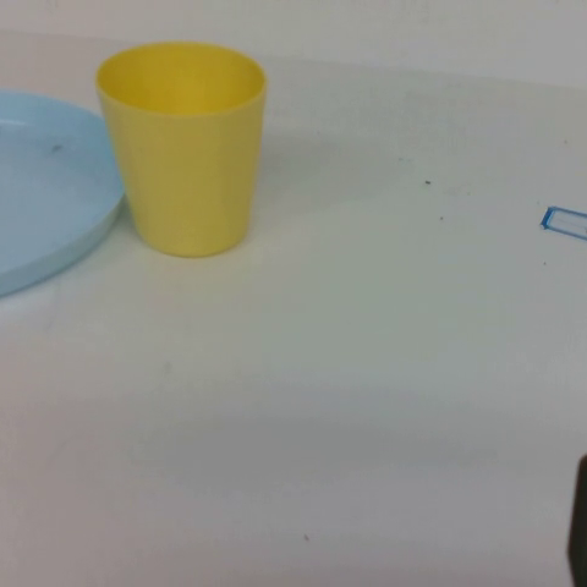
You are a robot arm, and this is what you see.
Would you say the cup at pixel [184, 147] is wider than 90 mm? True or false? false
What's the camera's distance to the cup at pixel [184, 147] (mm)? about 326 mm
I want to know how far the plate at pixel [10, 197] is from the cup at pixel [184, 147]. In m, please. about 0.134 m
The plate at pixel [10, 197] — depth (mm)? about 403 mm
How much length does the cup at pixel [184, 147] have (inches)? about 4.2 in
